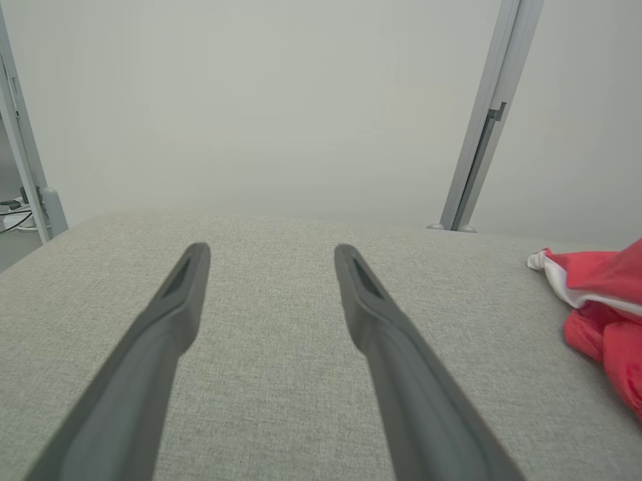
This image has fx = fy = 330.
How far back from the lens is the surface at (x=459, y=65), in millimeters? -> 605 millimeters
At what distance from the camera does the surface at (x=221, y=447) appear, in millimeters? -> 182 millimeters
How far does the surface at (x=221, y=447) sit from the surface at (x=459, y=65), in millimeters? -> 675 millimeters
Tell me: the surface at (x=377, y=222) or the surface at (x=627, y=422), which is nearer the camera? -> the surface at (x=627, y=422)
Which of the surface at (x=519, y=343) and the surface at (x=447, y=399) is at the front, depth-wise? -> the surface at (x=447, y=399)
